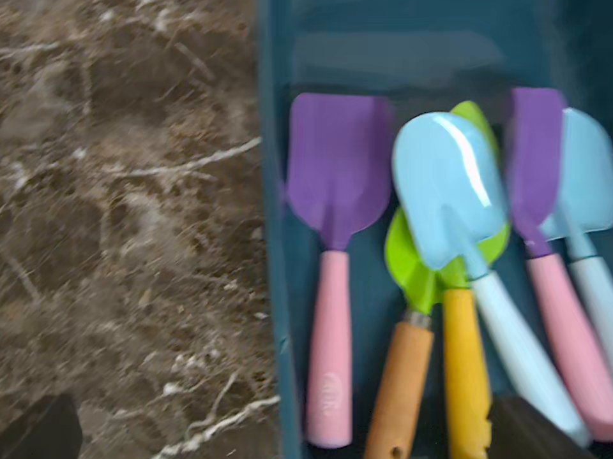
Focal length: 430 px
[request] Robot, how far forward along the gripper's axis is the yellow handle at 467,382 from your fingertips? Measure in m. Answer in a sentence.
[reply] The approach depth from the fingertips to the yellow handle at 467,382 is about 0.107 m.
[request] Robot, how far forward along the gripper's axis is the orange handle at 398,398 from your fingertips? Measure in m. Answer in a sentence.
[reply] The approach depth from the fingertips to the orange handle at 398,398 is about 0.106 m.
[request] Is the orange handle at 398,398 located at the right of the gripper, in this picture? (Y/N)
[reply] Y.
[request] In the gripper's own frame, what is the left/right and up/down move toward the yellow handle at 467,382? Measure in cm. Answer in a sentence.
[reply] Aligning the claw with the yellow handle at 467,382 in the gripper's frame takes 10.7 cm right and 12.4 cm down.
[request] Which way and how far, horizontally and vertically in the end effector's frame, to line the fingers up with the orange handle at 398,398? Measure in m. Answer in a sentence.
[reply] To center the orange handle at 398,398 on the tool axis, the gripper moves 0.069 m right and 0.136 m down.
